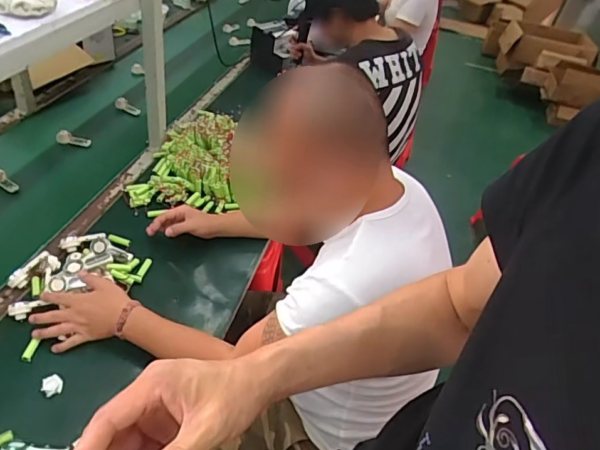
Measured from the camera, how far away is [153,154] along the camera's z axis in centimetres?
135.0

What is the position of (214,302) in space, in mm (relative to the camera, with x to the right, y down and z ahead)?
(-187, 167, 1039)

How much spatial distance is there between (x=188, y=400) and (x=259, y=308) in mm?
880

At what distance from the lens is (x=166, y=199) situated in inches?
47.41

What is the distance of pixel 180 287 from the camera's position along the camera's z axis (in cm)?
104.4

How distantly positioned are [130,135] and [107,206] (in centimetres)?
38.8

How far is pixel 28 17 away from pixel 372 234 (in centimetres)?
74.0

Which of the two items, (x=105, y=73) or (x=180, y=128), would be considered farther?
(x=105, y=73)

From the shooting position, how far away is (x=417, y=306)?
482mm

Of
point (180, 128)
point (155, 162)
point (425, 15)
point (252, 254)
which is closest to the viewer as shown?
point (252, 254)

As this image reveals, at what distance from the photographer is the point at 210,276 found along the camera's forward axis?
3.532 feet

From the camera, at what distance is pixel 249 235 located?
115.2 centimetres

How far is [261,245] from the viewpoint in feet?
3.828

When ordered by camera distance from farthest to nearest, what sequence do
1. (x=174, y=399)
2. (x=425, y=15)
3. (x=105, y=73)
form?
1. (x=425, y=15)
2. (x=105, y=73)
3. (x=174, y=399)

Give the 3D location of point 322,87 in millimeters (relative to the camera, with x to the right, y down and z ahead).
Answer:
(37, -233, 809)

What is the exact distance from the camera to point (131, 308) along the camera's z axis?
88.0 centimetres

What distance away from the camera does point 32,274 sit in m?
0.966

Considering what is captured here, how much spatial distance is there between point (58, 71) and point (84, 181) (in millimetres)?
495

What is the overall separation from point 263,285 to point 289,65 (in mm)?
954

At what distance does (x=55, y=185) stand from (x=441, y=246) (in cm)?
102.8

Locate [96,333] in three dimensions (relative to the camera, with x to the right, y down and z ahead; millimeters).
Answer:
(-372, 198, 870)

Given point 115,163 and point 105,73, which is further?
point 105,73

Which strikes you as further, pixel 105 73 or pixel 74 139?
pixel 105 73
